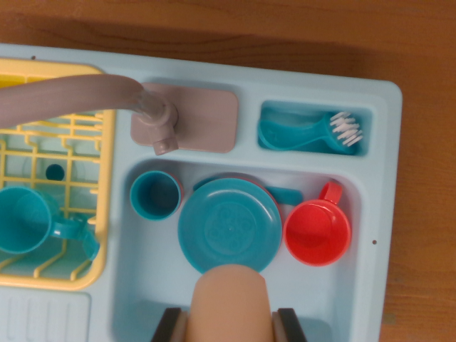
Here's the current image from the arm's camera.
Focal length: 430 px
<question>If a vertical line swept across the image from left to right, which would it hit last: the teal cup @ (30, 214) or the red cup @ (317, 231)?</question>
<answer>The red cup</answer>
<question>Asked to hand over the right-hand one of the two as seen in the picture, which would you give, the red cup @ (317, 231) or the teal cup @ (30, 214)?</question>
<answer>The red cup</answer>
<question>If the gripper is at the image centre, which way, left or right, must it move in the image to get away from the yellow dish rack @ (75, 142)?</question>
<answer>Right</answer>
